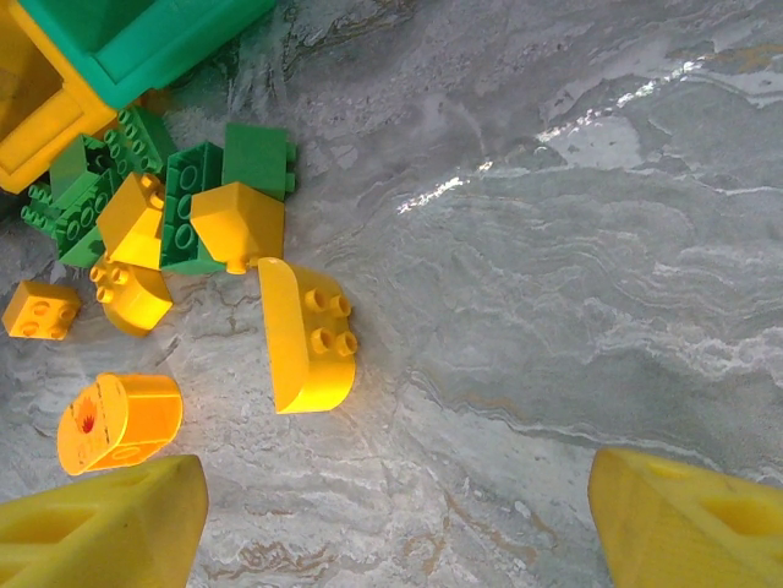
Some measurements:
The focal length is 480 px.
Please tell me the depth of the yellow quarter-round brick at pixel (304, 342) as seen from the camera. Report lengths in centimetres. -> 18.0 centimetres
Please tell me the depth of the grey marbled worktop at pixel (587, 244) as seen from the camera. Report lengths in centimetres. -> 16.5 centimetres
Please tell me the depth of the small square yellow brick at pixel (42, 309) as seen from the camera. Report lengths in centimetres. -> 30.4 centimetres
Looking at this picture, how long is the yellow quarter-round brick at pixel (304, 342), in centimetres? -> 5.8 centimetres
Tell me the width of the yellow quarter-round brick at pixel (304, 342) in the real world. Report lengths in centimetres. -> 3.4 centimetres
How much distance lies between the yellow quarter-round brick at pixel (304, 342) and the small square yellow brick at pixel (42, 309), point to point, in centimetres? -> 22.9 centimetres
